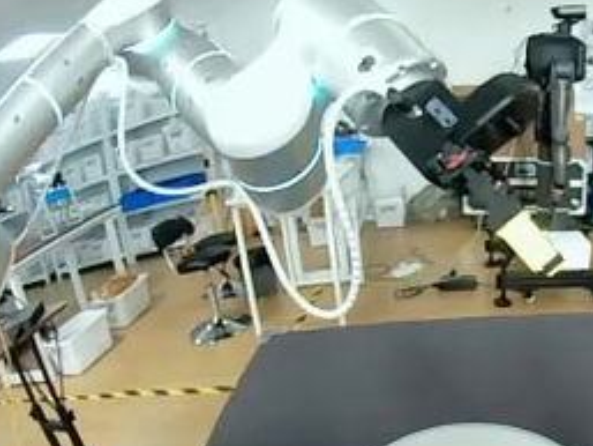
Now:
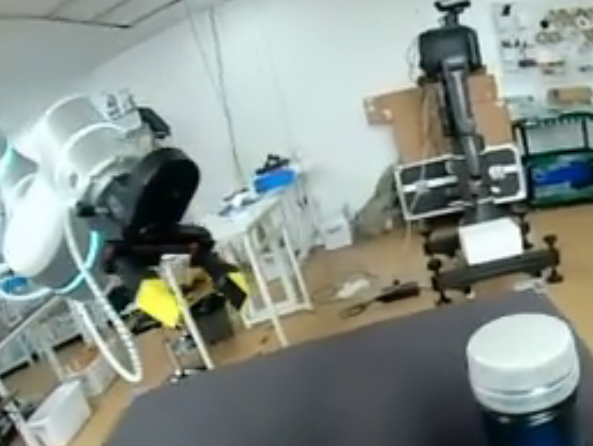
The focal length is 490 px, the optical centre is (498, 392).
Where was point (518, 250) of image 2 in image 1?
[584, 265]
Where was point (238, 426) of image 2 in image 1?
[454, 391]
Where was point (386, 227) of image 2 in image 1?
[440, 216]
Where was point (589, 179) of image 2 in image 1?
out of view
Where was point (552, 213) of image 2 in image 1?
out of view
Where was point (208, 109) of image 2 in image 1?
hidden
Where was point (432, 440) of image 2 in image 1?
out of view
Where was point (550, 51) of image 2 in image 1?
out of view
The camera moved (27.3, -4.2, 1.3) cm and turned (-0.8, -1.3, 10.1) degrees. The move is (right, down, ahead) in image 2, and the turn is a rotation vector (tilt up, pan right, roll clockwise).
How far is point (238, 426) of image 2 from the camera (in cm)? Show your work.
In image 1: (454, 391)
Lens distortion: too large to triangulate
Depth ≈ 52.5 cm
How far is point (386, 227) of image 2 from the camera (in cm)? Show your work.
In image 1: (440, 216)
Lens distortion: too large to triangulate
Depth ≈ 374.5 cm
